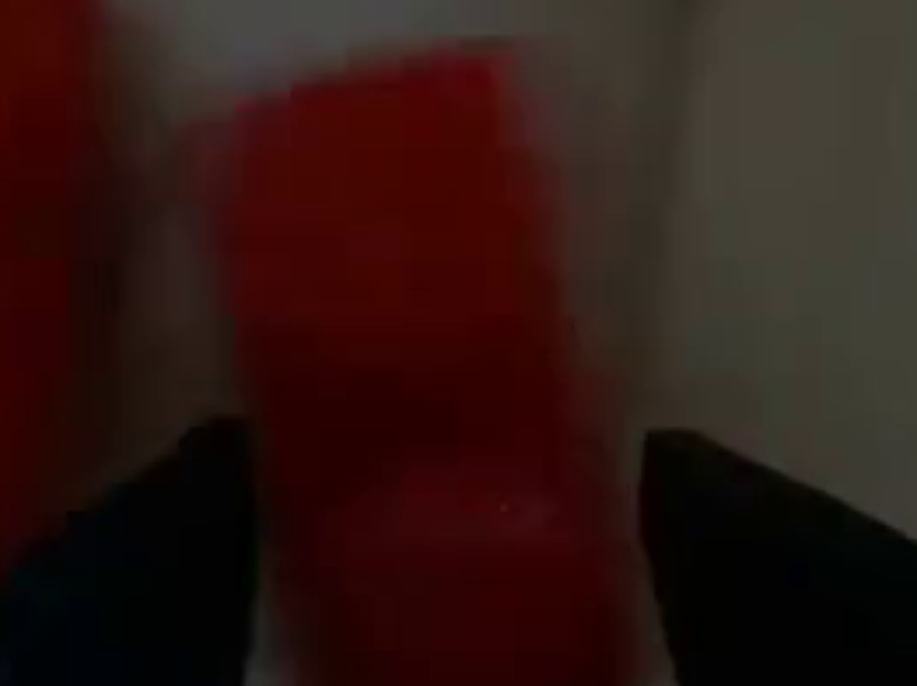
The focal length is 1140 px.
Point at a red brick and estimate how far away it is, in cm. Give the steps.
Position in the image: (428, 432)
Edges: (261, 454), (587, 393)
Apparent span = √((587 − 261)² + (454 − 393)²) = 332 px
Real span ≈ 2.9 cm
Depth = focal length × real span ÷ apparent span = 1140 × 2.9 ÷ 332 = 10.0 cm
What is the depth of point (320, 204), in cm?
9.3
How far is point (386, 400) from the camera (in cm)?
9.3
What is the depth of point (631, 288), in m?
0.113
